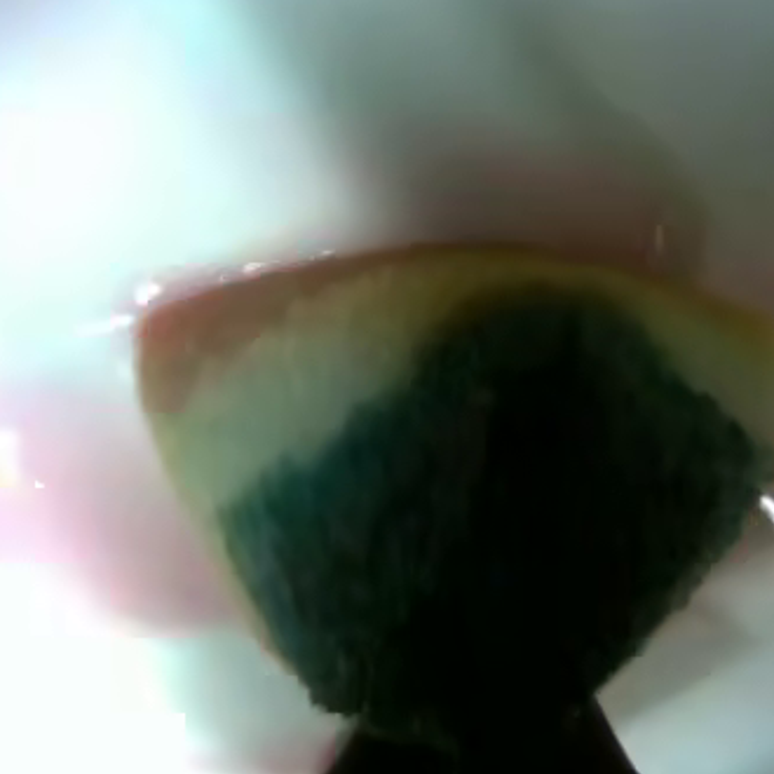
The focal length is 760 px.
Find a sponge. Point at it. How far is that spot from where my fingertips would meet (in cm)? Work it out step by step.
Where the fingertips would meet: at (477, 656), depth ≈ 9.5 cm
Sponge: at (467, 423), depth ≈ 7.3 cm
Forward = object depth - fingertip depth = 7.3 - 9.5 = -2.2 cm
Right of the fingertips ≈ -0.1 cm
Down from the fingertips ≈ -3.0 cm
Straight-line distance = √(forward² + right² + down²) = √((-2.2)² + (-0.1)² + (-3.0)²) = 3.7 cm
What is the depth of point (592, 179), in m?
0.070
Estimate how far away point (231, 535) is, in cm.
7.8
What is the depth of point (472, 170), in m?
0.067
